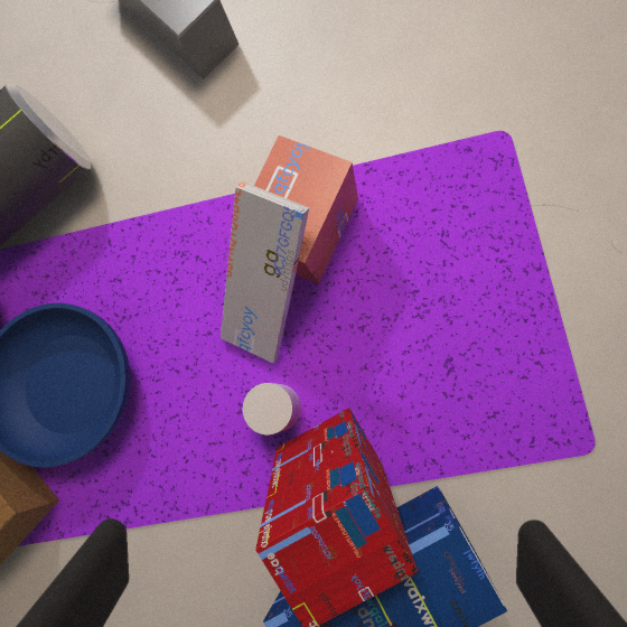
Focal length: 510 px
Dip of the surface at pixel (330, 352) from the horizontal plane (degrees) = 0
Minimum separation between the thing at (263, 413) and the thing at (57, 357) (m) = 0.083
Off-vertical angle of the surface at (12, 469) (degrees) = 0
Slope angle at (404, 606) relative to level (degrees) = 0
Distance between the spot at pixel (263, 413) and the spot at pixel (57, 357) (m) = 0.170
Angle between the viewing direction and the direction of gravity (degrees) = 13
